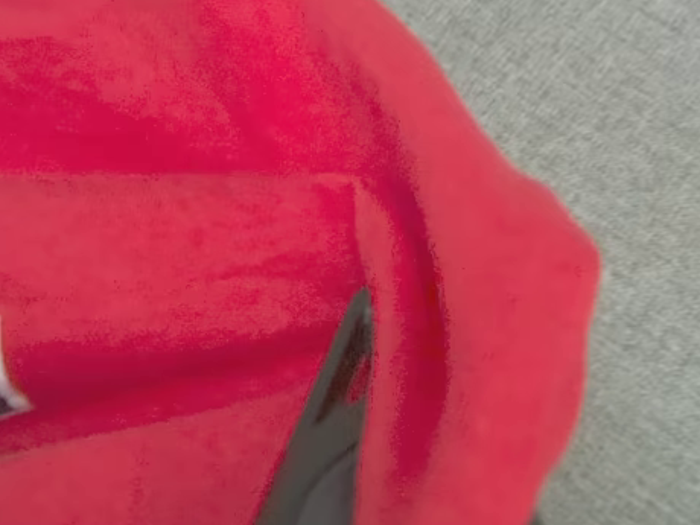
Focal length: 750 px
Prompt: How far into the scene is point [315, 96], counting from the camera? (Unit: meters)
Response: 0.129 m

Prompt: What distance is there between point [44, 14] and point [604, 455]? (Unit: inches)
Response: 5.2 in

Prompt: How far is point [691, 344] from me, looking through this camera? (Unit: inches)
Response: 5.8 in

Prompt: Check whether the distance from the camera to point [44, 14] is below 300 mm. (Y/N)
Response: Y

